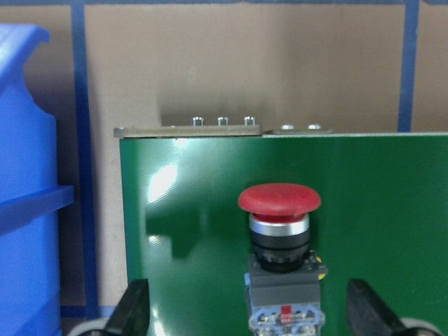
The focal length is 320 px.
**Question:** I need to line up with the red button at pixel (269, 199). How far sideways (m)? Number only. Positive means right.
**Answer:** 0.010

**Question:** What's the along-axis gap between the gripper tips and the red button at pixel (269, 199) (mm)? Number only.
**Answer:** 13

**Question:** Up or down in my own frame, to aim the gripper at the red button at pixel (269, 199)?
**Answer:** up

